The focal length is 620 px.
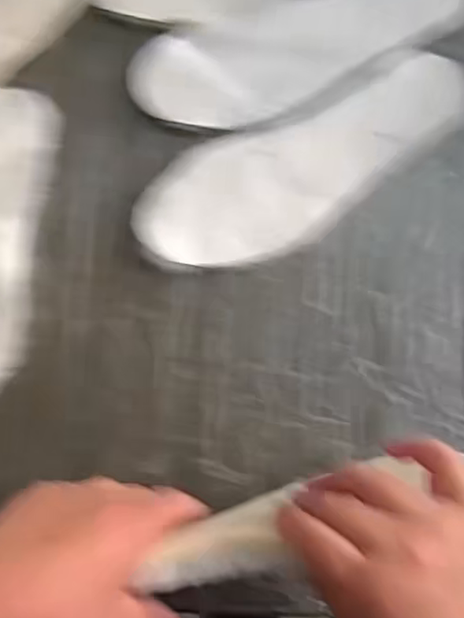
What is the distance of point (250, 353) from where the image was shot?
0.452 metres

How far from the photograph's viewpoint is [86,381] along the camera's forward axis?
438 millimetres

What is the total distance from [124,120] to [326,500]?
1.005 ft

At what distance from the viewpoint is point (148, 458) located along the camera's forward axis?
0.429m

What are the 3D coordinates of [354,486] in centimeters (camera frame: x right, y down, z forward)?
(6.2, 9.1, 32.5)

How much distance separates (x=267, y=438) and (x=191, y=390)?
0.064 m

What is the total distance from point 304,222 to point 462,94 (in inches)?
5.76

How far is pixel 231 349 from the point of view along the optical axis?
45.1 centimetres

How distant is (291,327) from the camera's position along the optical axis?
1.498ft

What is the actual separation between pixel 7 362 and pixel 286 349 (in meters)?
0.199

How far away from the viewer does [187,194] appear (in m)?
0.447

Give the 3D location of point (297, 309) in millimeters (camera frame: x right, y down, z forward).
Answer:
(47, 1, 458)

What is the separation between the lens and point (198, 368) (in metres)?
0.449

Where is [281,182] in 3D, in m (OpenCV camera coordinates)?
(0.035, -0.092, 0.457)

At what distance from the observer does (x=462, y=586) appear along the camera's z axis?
0.305 metres

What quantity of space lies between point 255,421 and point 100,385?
0.114 meters

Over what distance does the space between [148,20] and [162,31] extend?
13 millimetres

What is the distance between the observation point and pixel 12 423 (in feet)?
1.395
